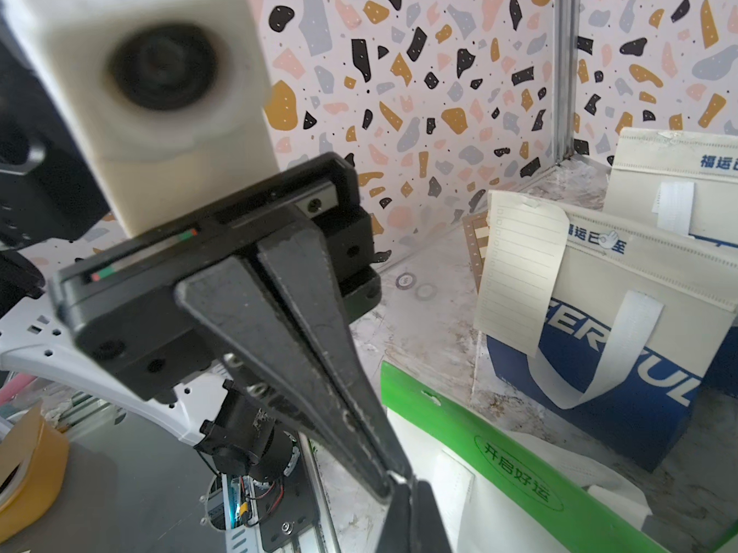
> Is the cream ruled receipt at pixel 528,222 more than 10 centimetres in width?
no
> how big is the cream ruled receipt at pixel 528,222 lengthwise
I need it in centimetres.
13.5 centimetres
